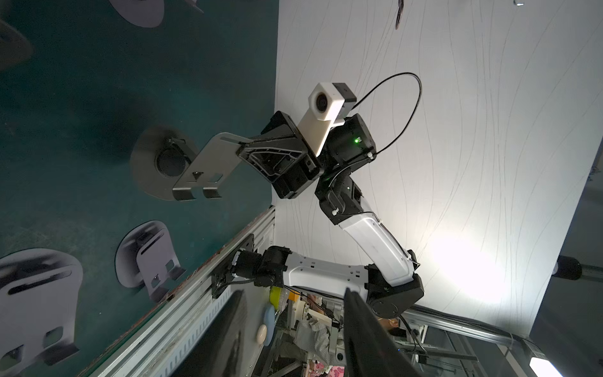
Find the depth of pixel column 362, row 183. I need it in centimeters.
75.6 cm

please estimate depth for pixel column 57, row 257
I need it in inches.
8.1 in

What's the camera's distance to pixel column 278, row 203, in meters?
0.851 m

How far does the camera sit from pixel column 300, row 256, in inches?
21.8 in

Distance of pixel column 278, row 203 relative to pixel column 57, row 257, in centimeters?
66.1 cm

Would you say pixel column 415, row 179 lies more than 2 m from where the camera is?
No

